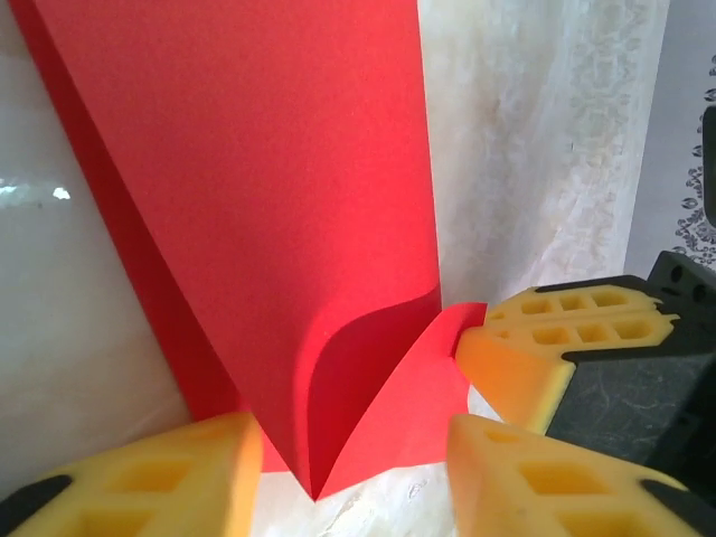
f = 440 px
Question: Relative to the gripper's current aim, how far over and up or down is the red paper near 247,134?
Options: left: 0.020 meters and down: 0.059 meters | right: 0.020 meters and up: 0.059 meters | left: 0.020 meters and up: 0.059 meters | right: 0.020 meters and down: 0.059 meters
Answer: left: 0.020 meters and up: 0.059 meters

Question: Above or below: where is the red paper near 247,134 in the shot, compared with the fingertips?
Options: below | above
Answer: above

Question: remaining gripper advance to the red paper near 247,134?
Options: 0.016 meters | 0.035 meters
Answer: 0.016 meters

